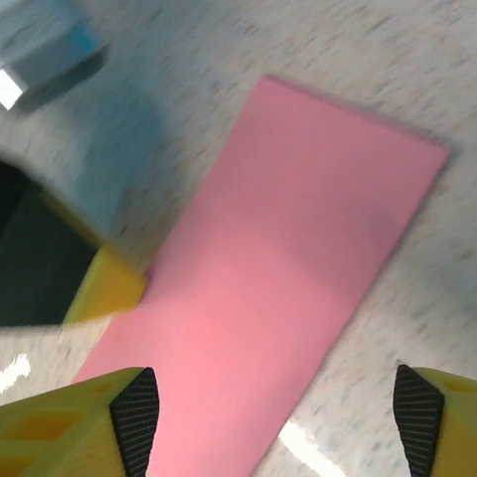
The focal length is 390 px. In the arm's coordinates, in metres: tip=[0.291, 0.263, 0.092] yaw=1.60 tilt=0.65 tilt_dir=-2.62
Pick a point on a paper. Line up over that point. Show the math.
Paper: at (279, 268)
Going straight down, the gripper lands at: (340, 339)
Error right in the picture ≈ -0.028 m
Error up in the picture ≈ 0.032 m
Picture right, in the arm's axes = (cos(yaw), sin(yaw)) = (cos(1.60), sin(1.60)) = (-0.029, 1.000)
Picture up, in the arm's axes = (-sin(yaw), cos(yaw)) = (-1.000, -0.029)
Move = error right × picture right + error up × picture up = -0.028 × (-0.029, 1.000) + 0.032 × (-1.000, -0.029) = (-0.031, -0.029) m
Target = tip + move = (0.291, 0.263) + (-0.031, -0.029) = (0.260, 0.234) m
Distance to move = √((-0.031)² + (-0.029)²) = 0.042 m
Lined up to begin with (within 0.02 m)? 0.042 ≥ 0.02, so no
